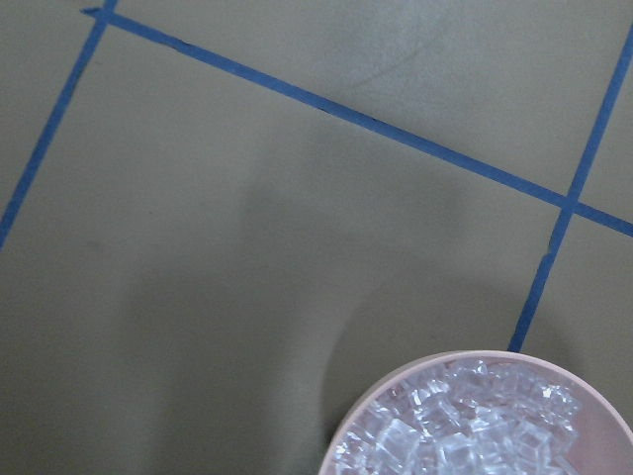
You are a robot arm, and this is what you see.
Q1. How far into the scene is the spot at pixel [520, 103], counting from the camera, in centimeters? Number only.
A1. 37.1

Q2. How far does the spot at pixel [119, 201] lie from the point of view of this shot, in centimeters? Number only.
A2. 35.9

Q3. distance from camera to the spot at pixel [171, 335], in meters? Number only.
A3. 0.355

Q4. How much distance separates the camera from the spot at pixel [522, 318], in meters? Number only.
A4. 0.363

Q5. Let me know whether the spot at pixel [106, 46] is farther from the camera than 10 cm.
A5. Yep.

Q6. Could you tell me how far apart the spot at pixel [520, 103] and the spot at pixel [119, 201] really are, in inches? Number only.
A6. 13.0

